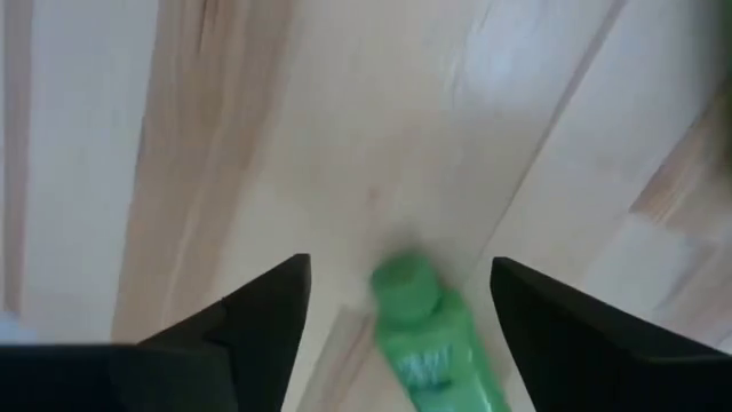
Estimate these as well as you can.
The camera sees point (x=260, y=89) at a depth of 12 cm.
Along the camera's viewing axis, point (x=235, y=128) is 13 cm out.
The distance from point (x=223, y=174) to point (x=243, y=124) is 2 cm.
